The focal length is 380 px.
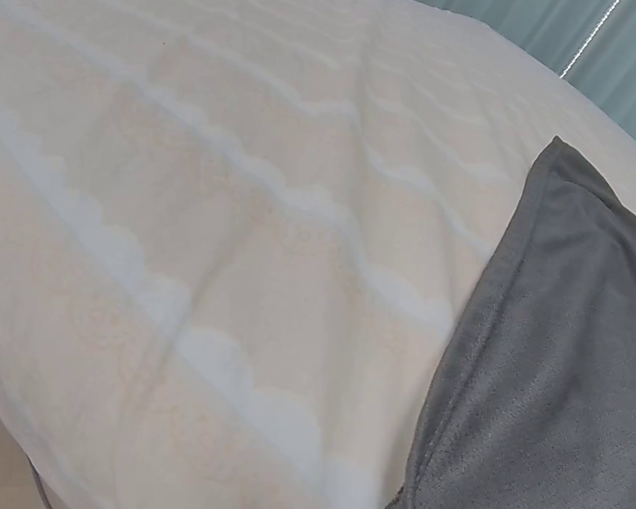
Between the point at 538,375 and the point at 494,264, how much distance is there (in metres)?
0.062

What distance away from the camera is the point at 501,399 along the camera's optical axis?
0.398 ft

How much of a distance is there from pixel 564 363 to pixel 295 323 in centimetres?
12.3

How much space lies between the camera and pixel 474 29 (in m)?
0.914

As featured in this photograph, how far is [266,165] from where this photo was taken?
0.183m

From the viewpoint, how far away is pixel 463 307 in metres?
0.155

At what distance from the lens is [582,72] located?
125.5 cm

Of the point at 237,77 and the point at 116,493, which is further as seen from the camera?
the point at 237,77

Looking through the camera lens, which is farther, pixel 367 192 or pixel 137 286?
pixel 367 192

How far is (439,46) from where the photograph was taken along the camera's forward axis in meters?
0.522

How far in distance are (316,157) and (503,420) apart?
15.2 centimetres

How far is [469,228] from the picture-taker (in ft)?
0.658

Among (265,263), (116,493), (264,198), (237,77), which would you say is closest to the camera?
(116,493)

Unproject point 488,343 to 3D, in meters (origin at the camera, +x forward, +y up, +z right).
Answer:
(0.137, -0.033, 0.068)

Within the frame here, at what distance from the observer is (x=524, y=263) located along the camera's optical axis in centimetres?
18.4

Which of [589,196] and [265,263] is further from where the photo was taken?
[589,196]

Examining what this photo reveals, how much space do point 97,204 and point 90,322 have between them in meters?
0.053

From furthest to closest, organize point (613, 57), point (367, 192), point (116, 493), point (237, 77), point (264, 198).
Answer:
point (613, 57) > point (237, 77) > point (367, 192) > point (264, 198) > point (116, 493)

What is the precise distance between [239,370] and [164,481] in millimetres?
40

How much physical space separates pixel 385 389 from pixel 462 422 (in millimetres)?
29

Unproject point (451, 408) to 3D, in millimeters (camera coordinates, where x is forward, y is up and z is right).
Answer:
(113, -50, 45)

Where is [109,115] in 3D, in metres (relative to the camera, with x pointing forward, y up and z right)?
(0.183, 0.075, -0.104)

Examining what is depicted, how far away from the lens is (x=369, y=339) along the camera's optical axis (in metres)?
0.130
